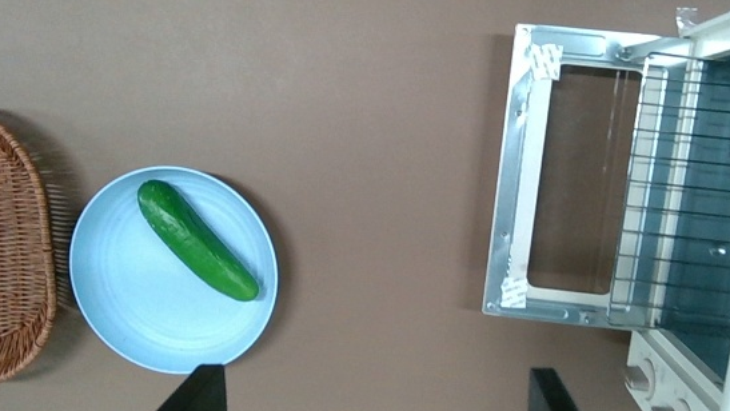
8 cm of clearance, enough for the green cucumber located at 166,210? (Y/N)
Y.
